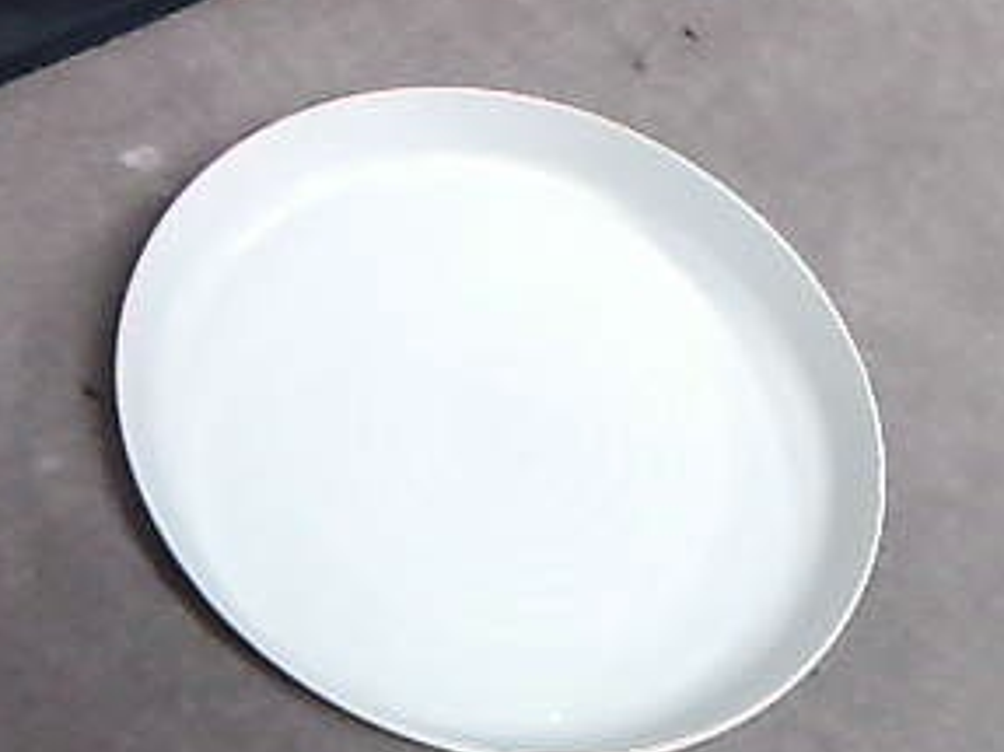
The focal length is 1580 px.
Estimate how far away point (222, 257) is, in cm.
38.0
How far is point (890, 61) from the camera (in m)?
0.51
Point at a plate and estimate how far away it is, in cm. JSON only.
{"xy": [502, 421], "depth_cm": 39.4}
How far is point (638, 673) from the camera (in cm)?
37.6
